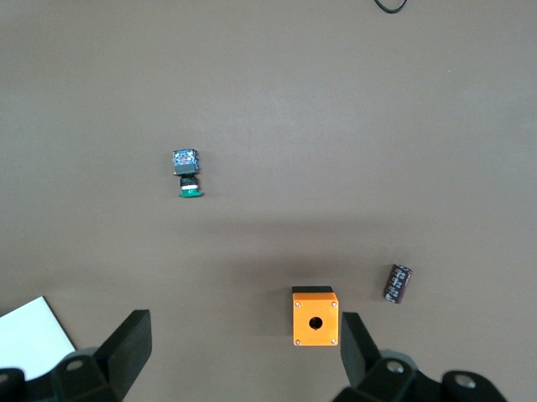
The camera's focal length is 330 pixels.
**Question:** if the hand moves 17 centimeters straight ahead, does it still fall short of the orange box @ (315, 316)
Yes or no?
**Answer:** Yes.

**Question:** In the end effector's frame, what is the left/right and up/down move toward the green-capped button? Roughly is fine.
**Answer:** Left: 12 centimeters, up: 6 centimeters.

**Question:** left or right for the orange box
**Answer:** Right.

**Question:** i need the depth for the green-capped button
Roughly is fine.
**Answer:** ~54 centimeters.

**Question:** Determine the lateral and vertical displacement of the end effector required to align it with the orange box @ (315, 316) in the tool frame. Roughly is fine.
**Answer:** Right: 9 centimeters, down: 17 centimeters.

